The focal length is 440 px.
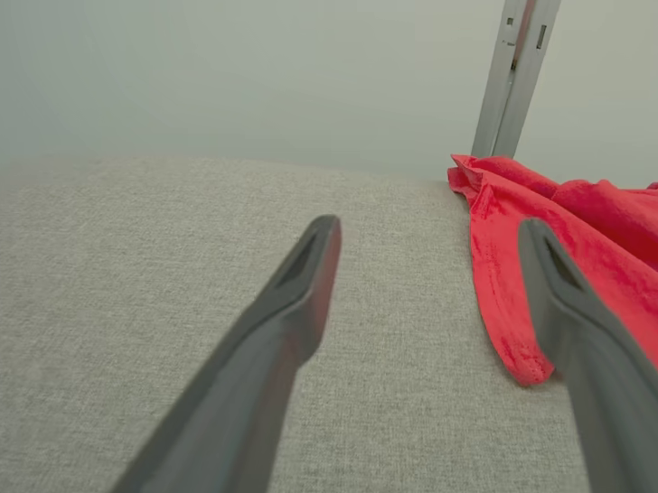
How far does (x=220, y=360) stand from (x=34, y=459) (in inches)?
7.33

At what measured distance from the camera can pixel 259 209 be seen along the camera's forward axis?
36.2 cm

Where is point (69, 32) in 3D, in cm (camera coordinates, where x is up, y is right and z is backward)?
(32.2, -38.8, -70.0)

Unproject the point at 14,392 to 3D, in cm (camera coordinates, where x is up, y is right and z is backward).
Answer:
(-6.7, -14.4, -23.4)

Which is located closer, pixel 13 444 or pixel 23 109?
pixel 13 444

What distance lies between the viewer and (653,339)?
0.818ft

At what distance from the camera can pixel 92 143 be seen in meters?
0.799

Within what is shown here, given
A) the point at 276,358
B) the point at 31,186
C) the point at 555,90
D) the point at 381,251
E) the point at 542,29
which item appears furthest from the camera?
the point at 555,90

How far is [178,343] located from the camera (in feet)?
0.835

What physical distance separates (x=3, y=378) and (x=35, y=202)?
0.177 metres

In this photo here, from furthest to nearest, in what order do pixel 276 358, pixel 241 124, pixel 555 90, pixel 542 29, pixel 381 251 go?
1. pixel 241 124
2. pixel 555 90
3. pixel 542 29
4. pixel 381 251
5. pixel 276 358

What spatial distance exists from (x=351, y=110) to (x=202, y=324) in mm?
520

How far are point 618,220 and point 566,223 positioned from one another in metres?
0.039

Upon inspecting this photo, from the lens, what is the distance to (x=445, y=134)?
69.9 cm

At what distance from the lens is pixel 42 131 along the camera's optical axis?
805 mm

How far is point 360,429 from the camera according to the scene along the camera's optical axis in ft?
0.703

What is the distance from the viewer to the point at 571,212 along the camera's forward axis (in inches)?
13.06

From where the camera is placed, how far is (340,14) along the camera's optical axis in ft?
2.033

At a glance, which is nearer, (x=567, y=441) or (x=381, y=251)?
(x=567, y=441)

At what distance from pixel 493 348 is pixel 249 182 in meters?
0.253

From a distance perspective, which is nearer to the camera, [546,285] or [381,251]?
[546,285]

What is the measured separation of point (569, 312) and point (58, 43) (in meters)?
0.847

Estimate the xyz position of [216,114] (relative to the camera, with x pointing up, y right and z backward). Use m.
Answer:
(0.217, -0.180, -0.741)
